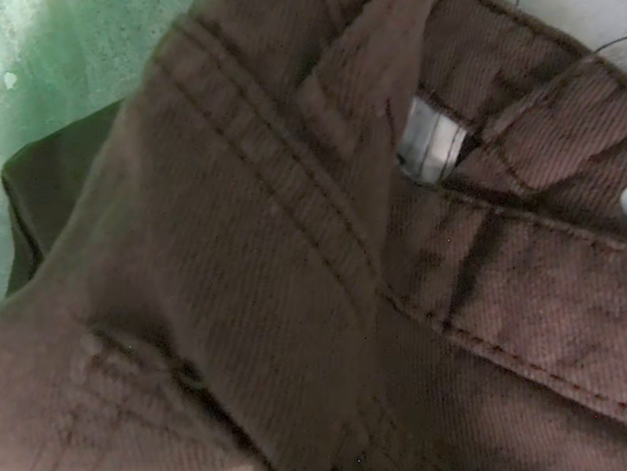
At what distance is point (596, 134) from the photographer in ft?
0.48

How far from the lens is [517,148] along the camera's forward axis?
15.6cm

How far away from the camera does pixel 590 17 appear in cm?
16.2

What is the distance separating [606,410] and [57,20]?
0.819 ft

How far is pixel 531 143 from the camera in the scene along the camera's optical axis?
0.15 m

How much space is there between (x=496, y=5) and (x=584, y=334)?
9.1 centimetres

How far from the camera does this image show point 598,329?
0.455ft

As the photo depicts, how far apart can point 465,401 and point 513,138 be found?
0.07 m

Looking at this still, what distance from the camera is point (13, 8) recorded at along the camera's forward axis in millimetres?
239

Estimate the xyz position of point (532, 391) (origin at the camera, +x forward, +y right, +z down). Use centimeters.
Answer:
(14.7, 5.8, 3.8)

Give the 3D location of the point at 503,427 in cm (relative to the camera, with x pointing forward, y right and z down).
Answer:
(14.8, 5.1, 4.7)

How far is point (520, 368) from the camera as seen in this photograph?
14.6cm

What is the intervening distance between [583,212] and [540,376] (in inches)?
1.70

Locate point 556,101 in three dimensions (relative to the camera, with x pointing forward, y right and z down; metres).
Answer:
(0.151, 0.069, -0.036)

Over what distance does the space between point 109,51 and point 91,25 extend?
14 millimetres

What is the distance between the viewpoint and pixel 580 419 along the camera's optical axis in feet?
0.46

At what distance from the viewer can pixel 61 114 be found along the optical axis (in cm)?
24.4
